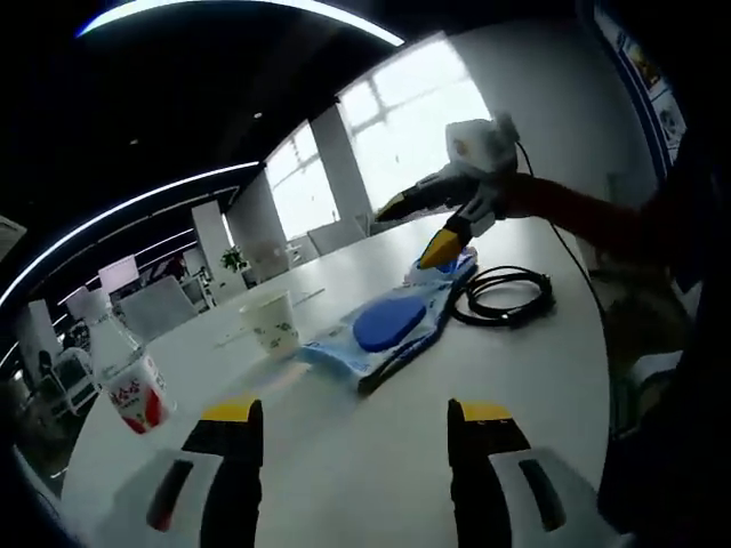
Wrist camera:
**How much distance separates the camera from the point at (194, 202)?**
4.50 meters

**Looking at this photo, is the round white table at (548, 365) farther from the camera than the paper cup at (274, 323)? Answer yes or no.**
no

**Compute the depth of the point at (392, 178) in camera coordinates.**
2.68 meters

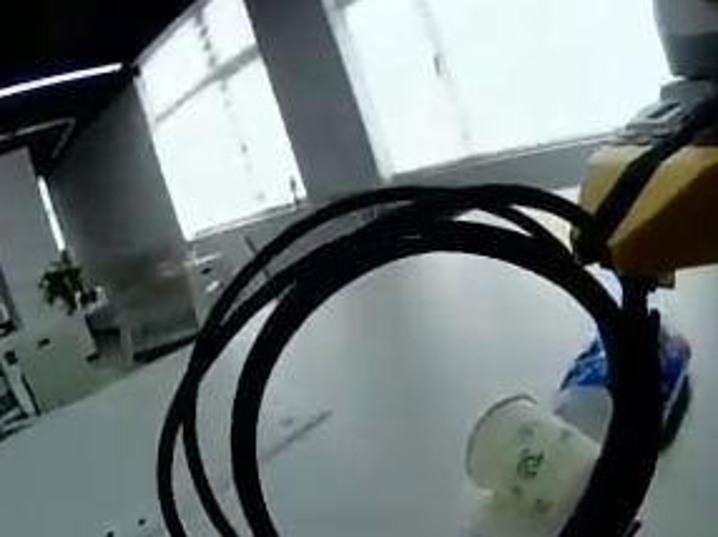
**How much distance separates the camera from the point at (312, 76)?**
3.24 meters

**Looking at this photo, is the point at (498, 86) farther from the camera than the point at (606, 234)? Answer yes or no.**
yes

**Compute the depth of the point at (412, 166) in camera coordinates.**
3.05 meters

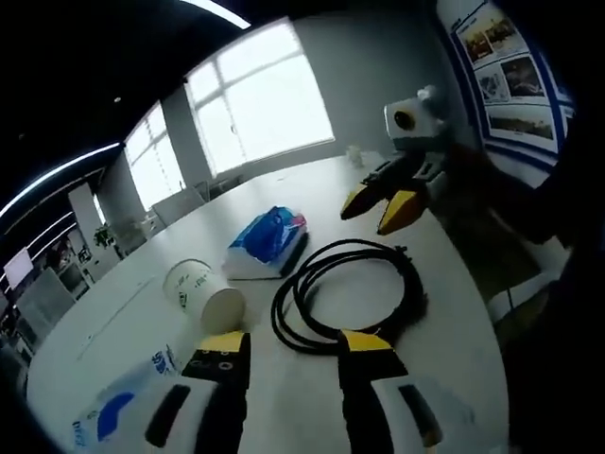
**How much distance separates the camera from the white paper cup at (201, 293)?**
0.17 meters

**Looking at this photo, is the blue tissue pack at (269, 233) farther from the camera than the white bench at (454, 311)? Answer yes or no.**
yes

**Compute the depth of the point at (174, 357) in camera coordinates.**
0.14 meters

